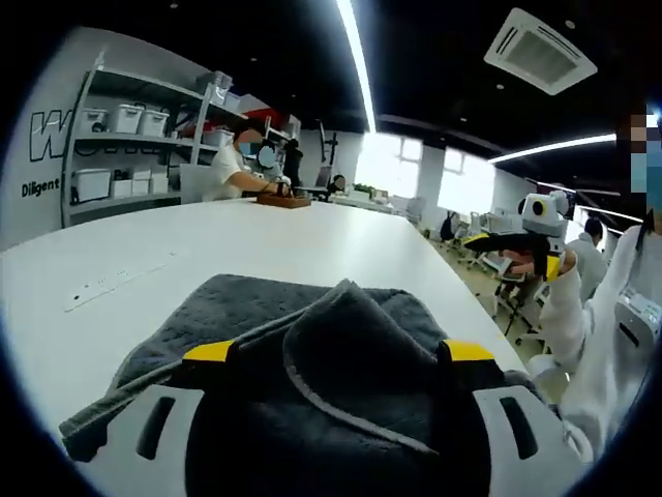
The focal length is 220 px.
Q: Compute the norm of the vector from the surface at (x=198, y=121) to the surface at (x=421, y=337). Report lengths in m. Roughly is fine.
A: about 2.7 metres
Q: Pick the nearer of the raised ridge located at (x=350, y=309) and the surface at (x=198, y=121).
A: the raised ridge located at (x=350, y=309)
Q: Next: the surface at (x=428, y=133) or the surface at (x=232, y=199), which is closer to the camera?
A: the surface at (x=232, y=199)
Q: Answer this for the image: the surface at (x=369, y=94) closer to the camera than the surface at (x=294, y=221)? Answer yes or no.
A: no
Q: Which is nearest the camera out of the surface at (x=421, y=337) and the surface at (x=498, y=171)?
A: the surface at (x=421, y=337)
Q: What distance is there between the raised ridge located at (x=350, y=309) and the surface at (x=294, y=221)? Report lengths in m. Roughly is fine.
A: about 0.8 metres
